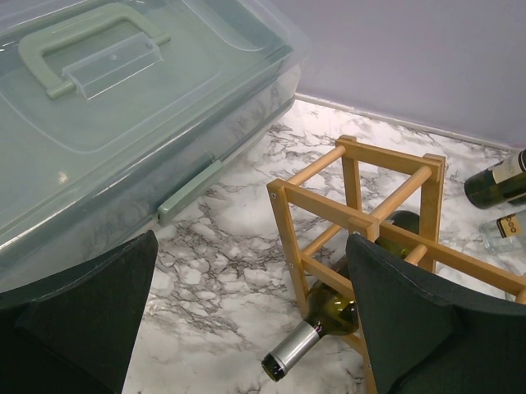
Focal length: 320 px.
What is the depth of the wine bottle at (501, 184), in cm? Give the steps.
Real span ≈ 7.1 cm
Edge pixels: (492, 166), (510, 200)
Apparent span = sqrt((510 - 492)^2 + (200 - 166)^2) = 38 px
Depth = focal length * real span / apparent span = 320 * 7.1 / 38 = 59.8 cm
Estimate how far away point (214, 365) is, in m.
0.406
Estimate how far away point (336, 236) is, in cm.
52.7
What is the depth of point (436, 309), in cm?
7.1
